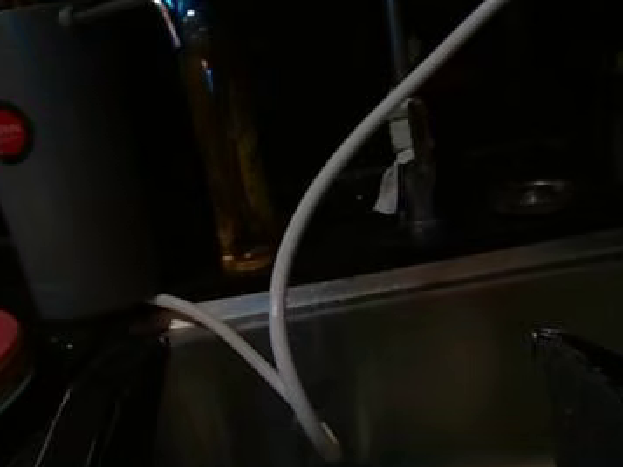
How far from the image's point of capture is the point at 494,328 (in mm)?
581

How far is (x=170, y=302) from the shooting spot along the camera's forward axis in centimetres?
59.3

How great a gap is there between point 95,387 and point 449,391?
543 mm

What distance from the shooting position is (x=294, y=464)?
589 millimetres

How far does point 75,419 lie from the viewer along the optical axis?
0.078m

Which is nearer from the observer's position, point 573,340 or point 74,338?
point 573,340

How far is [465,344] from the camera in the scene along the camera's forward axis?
584 millimetres

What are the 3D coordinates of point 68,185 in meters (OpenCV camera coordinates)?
(-0.189, -0.038, 0.544)

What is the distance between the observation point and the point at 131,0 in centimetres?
48.5

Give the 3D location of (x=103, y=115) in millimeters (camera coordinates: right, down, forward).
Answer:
(-162, -92, 547)

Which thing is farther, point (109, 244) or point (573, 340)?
point (109, 244)

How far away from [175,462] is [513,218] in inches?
14.03

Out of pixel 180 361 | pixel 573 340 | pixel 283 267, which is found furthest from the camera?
pixel 180 361

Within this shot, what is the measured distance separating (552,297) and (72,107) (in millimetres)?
406

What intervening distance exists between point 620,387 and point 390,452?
1.815 feet

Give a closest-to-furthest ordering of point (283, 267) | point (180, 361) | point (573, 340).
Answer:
point (573, 340) < point (283, 267) < point (180, 361)

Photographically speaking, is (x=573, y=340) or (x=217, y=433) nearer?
(x=573, y=340)

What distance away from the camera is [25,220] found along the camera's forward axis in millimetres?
558

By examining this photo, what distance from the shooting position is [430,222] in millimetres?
640

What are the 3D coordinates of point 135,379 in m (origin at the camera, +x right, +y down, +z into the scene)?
(-0.022, 0.018, 0.085)

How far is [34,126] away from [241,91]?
0.169 meters

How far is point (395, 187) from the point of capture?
0.606m

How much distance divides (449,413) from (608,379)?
0.538m
